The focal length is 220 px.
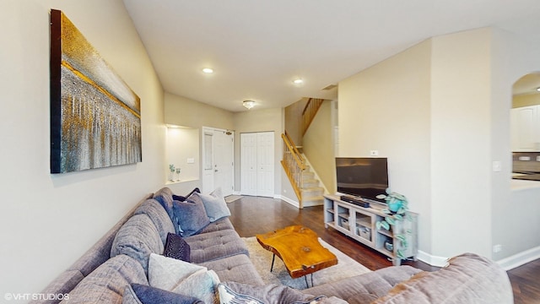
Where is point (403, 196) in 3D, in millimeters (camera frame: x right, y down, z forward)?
(1730, 573, 2836)

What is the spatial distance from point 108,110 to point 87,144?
399 millimetres

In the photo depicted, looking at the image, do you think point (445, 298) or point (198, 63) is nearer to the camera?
point (445, 298)

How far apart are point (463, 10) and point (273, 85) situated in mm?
2916

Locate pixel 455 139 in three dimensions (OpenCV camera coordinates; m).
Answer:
(2.12, -0.14, 2.52)

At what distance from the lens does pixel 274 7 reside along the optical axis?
79.8 inches

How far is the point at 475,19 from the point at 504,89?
88cm

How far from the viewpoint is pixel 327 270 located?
2.52 meters

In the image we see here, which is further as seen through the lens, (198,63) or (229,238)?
(198,63)

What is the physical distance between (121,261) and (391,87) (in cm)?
350

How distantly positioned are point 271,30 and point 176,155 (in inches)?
165

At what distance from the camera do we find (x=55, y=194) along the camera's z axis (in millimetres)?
1004

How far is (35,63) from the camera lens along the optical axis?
0.89 meters

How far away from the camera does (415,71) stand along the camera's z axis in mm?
2781

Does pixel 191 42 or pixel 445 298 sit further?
pixel 191 42

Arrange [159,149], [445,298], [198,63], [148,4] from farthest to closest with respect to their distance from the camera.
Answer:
[159,149] > [198,63] > [148,4] > [445,298]

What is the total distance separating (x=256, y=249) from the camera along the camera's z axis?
10.1 feet

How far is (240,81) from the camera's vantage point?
412 centimetres

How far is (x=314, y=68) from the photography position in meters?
3.53

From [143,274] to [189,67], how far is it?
10.1 feet

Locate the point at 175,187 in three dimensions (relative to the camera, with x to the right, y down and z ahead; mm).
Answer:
(-2166, 825, 5047)

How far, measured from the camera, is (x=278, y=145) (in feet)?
21.3

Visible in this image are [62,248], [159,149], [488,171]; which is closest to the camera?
[62,248]
